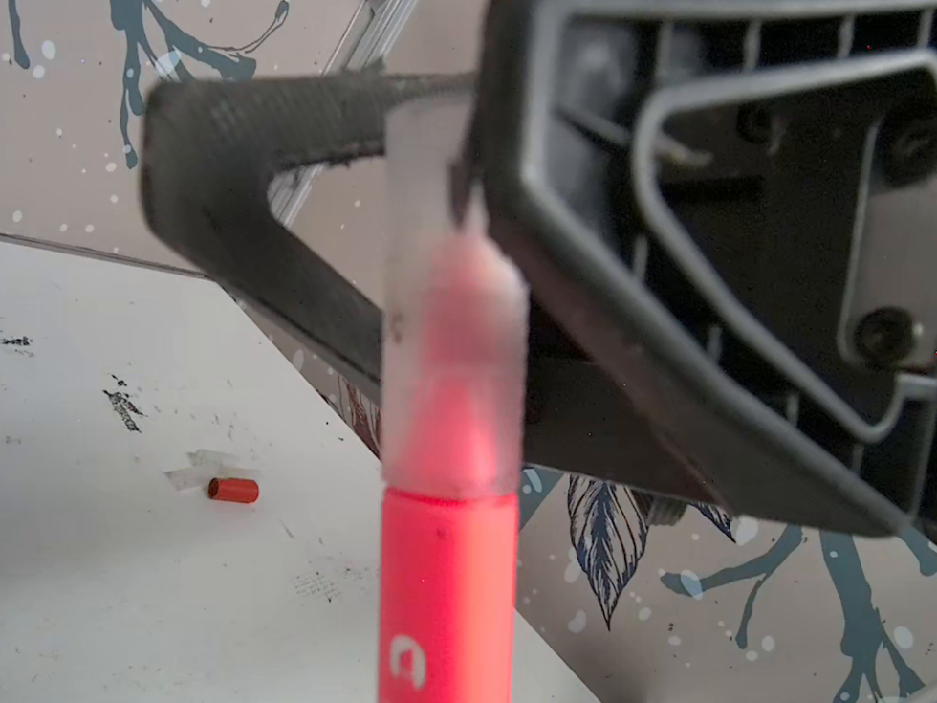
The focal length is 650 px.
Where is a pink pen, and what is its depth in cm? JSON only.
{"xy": [463, 648], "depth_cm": 6.2}
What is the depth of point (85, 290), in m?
0.628
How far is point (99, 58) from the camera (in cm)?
61.0
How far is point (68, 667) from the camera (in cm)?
33.8
